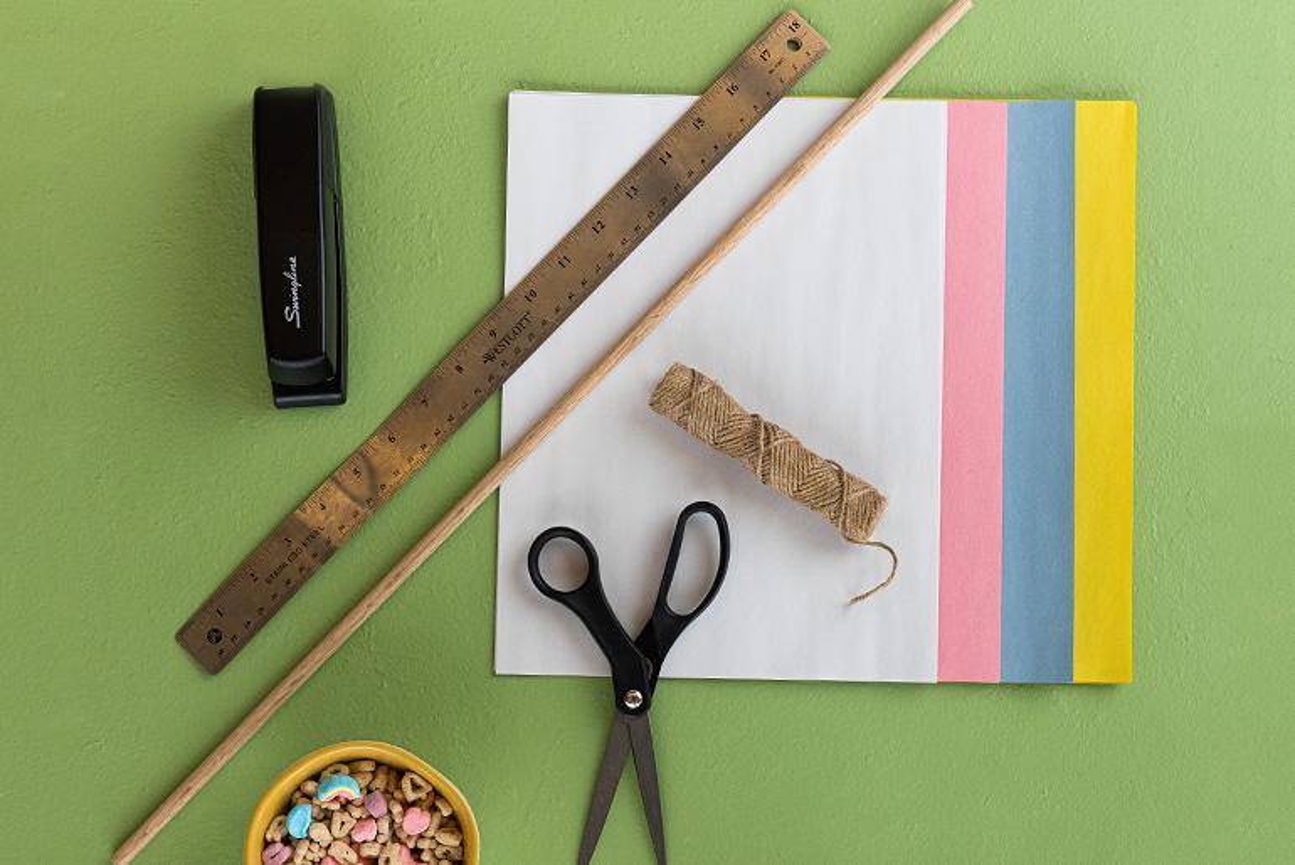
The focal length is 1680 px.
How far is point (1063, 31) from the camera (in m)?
0.894
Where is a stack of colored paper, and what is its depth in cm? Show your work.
Location: (870, 376)
Edge pixels: (507, 386), (1132, 391)
Size in pixels = sqrt((1132 - 507)^2 + (391 - 386)^2) = 625 px
True size: about 33.0 cm
Depth = focal length * true size / size in pixels = 1680 * 33.0 / 625 = 88.7 cm
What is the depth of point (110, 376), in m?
0.888
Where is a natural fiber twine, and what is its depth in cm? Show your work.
Location: (774, 456)
Edge pixels: (663, 377), (897, 557)
Size in pixels = sqrt((897 - 663)^2 + (557 - 377)^2) = 295 px
True size: about 15.1 cm
Depth = focal length * true size / size in pixels = 1680 * 15.1 / 295 = 86.0 cm
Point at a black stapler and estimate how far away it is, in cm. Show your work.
Location: (300, 243)
Edge pixels: (293, 88), (310, 404)
Size in pixels = sqrt((310 - 293)^2 + (404 - 88)^2) = 316 px
True size: about 15.9 cm
Depth = focal length * true size / size in pixels = 1680 * 15.9 / 316 = 84.5 cm
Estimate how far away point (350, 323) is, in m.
0.888
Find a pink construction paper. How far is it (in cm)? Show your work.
Location: (972, 396)
Edge pixels: (967, 679), (977, 103)
Size in pixels = sqrt((977 - 967)^2 + (679 - 103)^2) = 576 px
True size: about 30.4 cm
Depth = focal length * true size / size in pixels = 1680 * 30.4 / 576 = 88.7 cm
